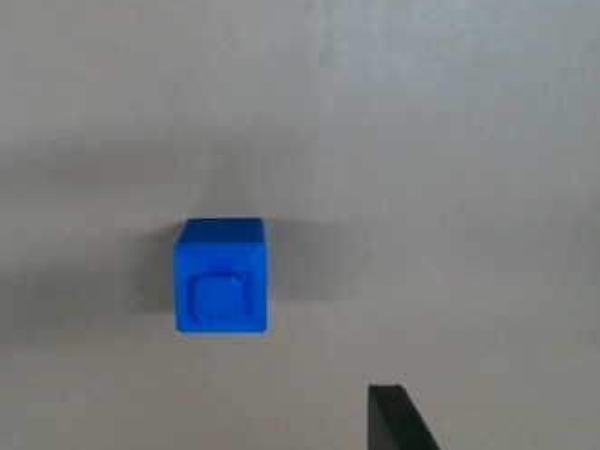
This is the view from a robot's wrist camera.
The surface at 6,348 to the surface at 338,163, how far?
9.2 inches

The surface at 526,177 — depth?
16.9 inches

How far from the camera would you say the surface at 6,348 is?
16.8 inches

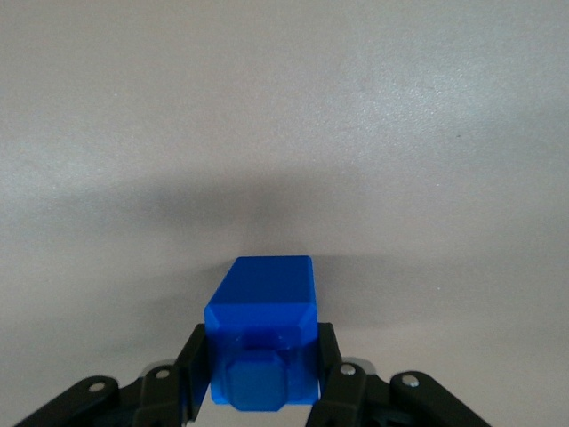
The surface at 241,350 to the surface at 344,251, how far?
3.5 inches

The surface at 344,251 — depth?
8.0 inches

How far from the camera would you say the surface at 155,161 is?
7.8 inches

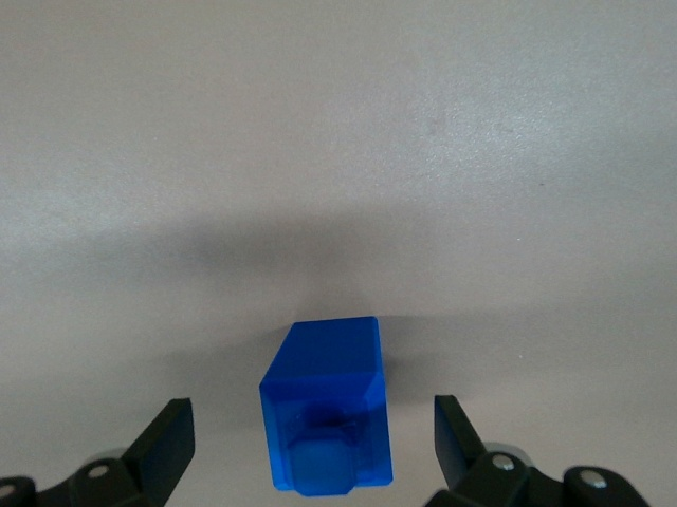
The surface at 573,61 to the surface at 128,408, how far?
11.5 inches

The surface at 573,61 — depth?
7.5 inches

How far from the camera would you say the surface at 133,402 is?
9.0 inches

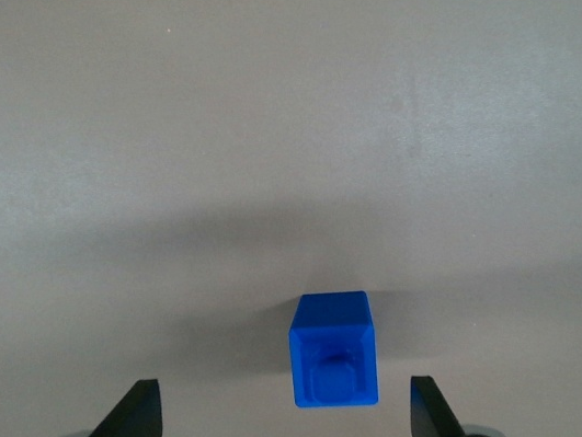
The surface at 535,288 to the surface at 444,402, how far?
8.0 inches

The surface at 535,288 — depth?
10.9 inches

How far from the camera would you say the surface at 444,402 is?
4.5 inches

